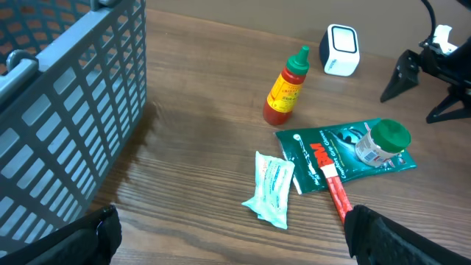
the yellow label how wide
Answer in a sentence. I'd say 5.4 cm.
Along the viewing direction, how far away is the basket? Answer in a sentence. It's roughly 18.7 cm from the lens.
